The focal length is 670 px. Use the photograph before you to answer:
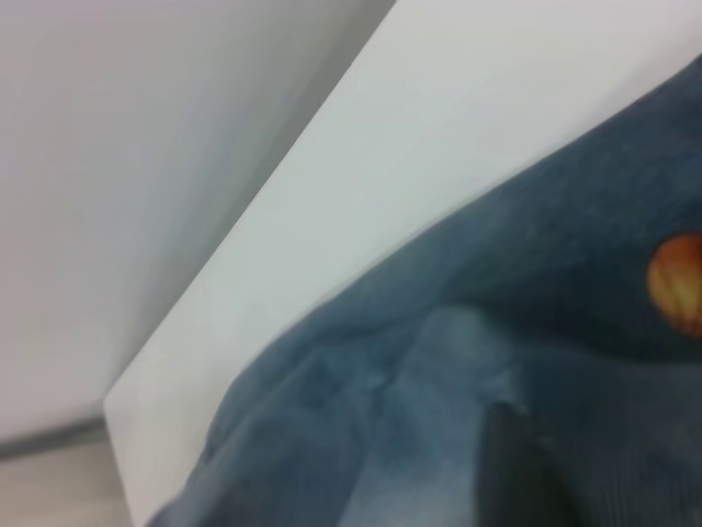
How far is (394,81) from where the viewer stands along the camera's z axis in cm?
30.2

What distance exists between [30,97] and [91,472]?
78.2cm

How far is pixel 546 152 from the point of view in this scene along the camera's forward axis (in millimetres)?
238

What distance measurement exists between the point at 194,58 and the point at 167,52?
0.02 meters

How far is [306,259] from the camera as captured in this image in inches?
15.24

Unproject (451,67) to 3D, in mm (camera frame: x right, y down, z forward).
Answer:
(43, -82, 271)

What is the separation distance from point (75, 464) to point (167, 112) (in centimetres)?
76.1

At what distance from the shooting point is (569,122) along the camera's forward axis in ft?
0.75

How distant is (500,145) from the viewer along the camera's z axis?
0.26m

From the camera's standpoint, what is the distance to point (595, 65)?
0.22m

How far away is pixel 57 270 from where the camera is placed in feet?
1.68

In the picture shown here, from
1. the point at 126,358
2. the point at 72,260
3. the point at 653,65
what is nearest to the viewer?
the point at 653,65

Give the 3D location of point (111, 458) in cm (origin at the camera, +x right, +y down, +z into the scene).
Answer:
(-34.7, 28.1, 100.0)

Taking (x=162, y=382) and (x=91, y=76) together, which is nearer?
(x=91, y=76)

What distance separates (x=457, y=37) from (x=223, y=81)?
16.4 cm

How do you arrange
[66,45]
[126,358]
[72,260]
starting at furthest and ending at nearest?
[126,358] > [72,260] > [66,45]

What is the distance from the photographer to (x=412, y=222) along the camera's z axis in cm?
30.4

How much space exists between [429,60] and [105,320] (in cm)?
46.0

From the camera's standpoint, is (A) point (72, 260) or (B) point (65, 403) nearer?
(A) point (72, 260)

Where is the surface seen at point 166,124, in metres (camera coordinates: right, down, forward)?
(-0.106, -0.086, 0.399)

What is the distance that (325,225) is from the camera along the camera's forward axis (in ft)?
1.20

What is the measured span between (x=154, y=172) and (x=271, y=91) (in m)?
0.10
